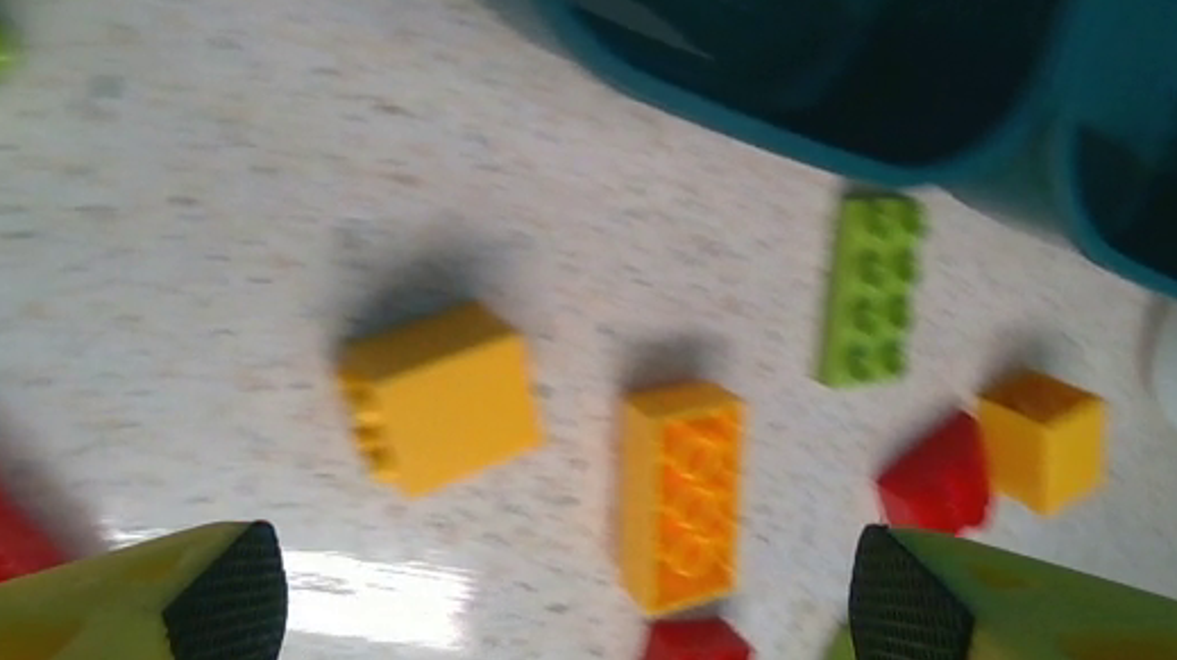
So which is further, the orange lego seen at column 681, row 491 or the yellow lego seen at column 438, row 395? the orange lego
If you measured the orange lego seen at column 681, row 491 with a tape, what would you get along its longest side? approx. 7.0 cm
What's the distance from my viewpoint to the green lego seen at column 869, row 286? approx. 28.7 cm
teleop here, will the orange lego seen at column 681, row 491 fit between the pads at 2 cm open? no
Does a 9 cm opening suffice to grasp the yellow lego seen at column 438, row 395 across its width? yes
